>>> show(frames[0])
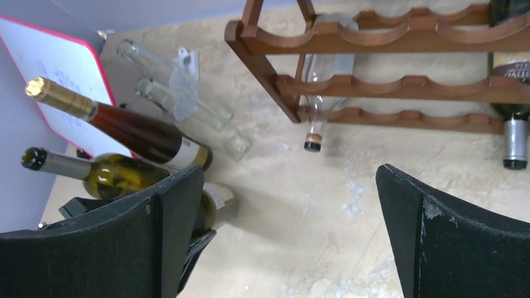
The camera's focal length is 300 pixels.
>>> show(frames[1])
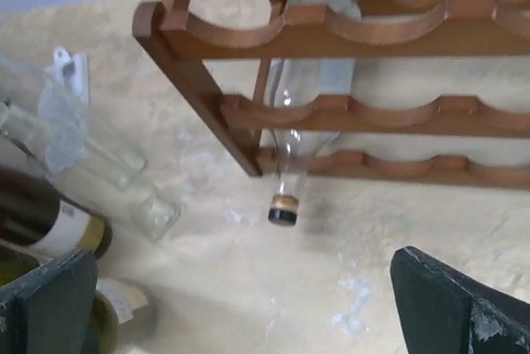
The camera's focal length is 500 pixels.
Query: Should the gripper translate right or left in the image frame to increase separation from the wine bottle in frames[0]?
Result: right
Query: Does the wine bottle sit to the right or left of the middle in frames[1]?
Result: left
